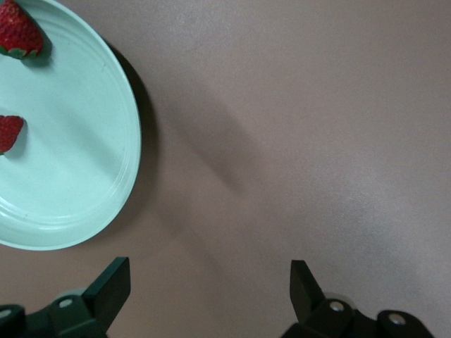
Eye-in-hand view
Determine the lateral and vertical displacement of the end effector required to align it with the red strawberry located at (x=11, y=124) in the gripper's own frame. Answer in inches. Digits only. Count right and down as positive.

[-6.4, -3.7]

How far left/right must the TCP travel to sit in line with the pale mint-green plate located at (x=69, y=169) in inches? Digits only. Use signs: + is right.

-5.0

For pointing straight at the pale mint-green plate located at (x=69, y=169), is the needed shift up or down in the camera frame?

up

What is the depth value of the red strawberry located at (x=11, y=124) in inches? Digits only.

8.6

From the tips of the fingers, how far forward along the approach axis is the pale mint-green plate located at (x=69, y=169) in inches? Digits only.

2.9

